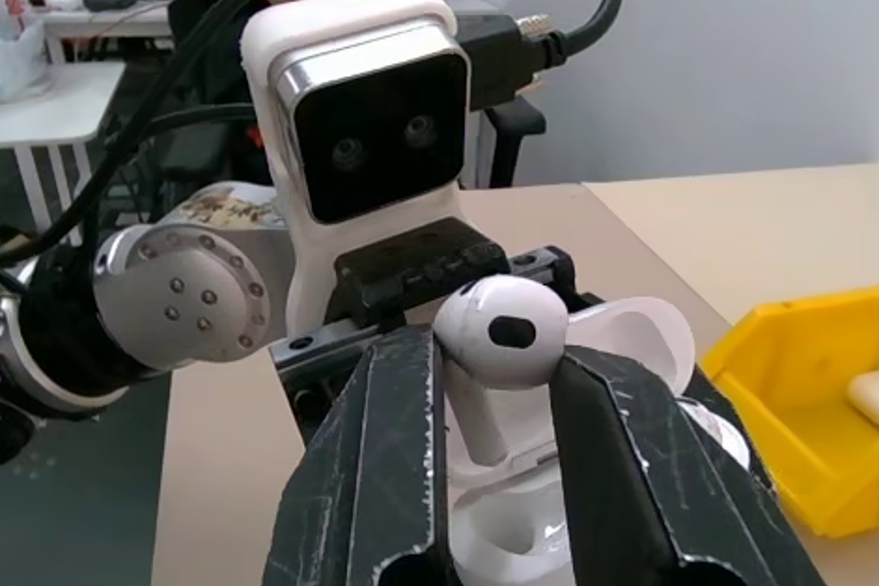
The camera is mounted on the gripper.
What width must the gripper clear to close on the earbud in centimetres?
1.7 cm

